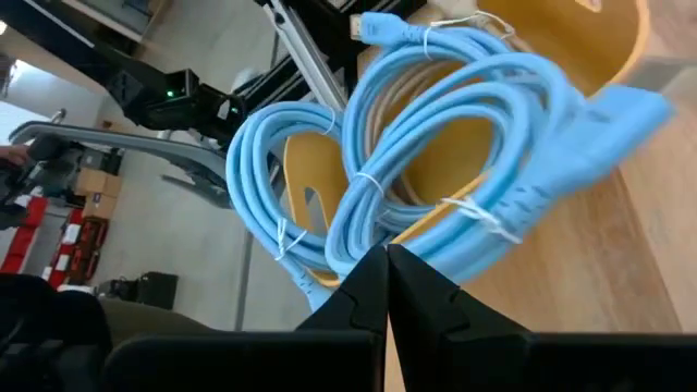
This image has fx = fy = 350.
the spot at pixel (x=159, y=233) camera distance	3.120 m.
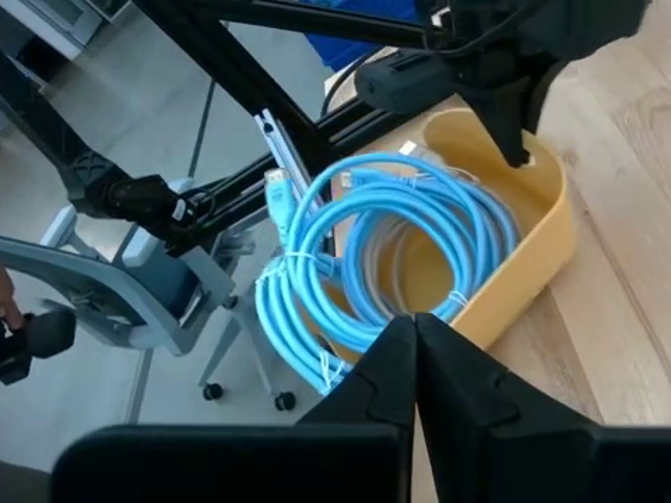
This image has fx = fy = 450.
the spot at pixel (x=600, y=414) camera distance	0.257 m.
